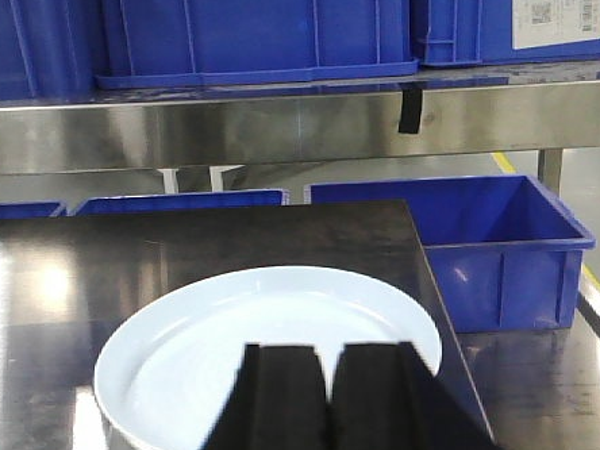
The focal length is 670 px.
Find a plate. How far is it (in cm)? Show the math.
Location: (168, 365)
Opposite edges: (102, 410), (403, 293)
Apparent size = √((403 - 102)² + (410 - 293)²) = 323 px
Actual size ≈ 18.5 cm
Depth = focal length · actual size / apparent size = 670 · 18.5 / 323 = 38.4 cm
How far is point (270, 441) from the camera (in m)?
0.090
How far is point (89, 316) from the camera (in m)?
0.451
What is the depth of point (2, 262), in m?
0.537
